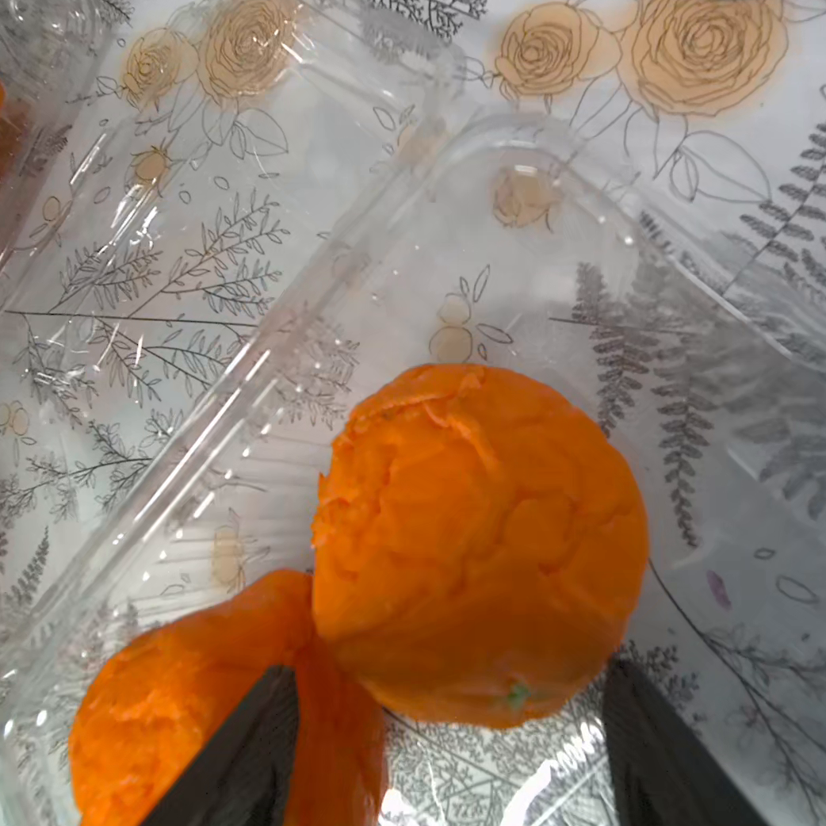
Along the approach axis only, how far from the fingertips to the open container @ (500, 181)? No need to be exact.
10 centimeters
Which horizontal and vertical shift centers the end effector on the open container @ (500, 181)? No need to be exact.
2 centimeters to the right, then 7 centimeters up
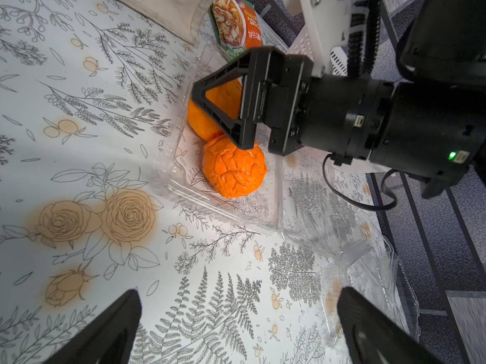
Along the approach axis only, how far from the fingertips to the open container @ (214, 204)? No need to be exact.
13 centimeters
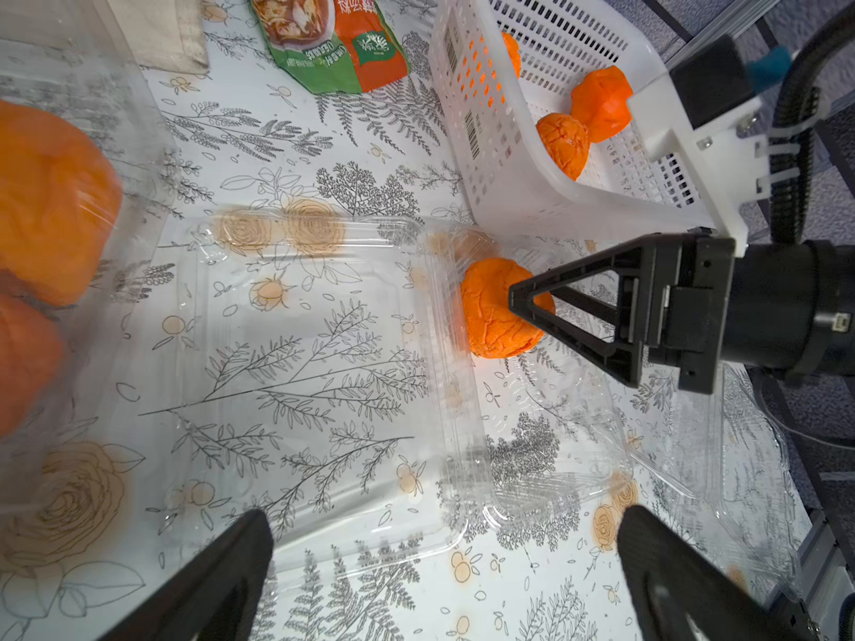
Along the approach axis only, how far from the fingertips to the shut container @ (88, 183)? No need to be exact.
7 centimeters
